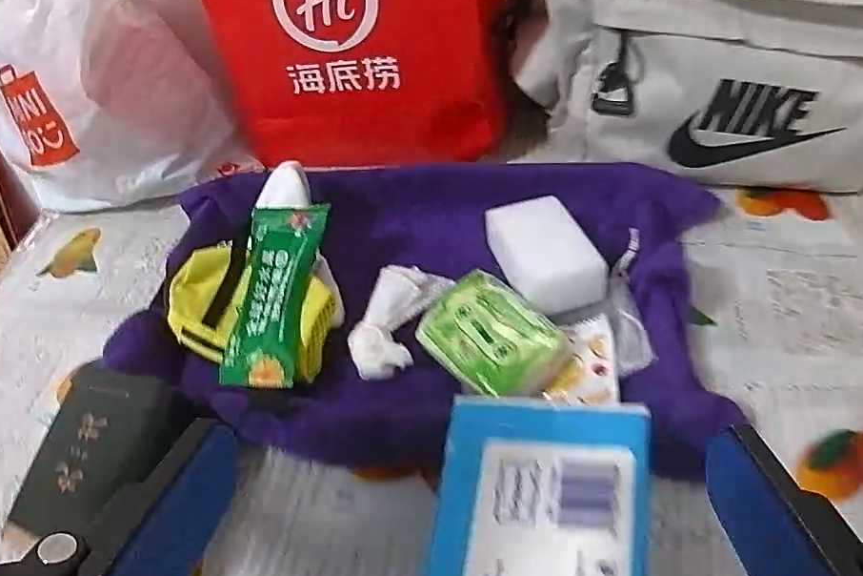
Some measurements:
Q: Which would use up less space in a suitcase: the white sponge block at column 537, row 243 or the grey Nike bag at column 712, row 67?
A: The white sponge block.
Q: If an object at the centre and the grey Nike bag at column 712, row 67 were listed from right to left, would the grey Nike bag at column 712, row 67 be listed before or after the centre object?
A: Before.
